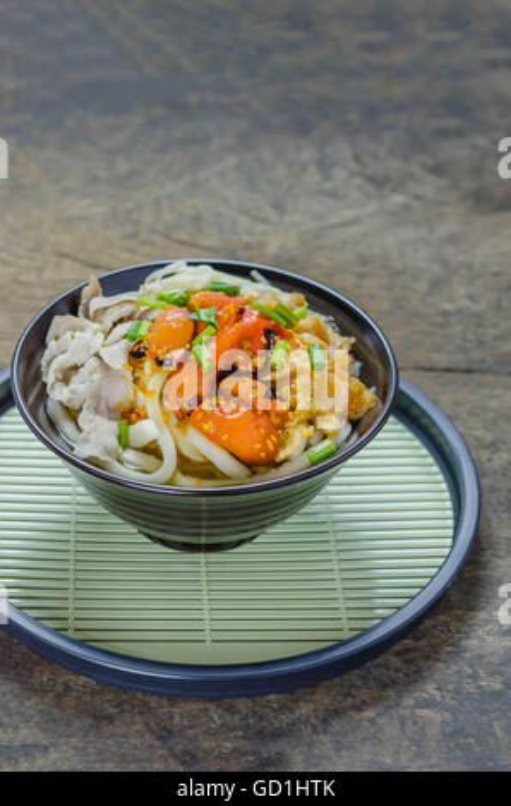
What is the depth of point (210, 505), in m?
0.795
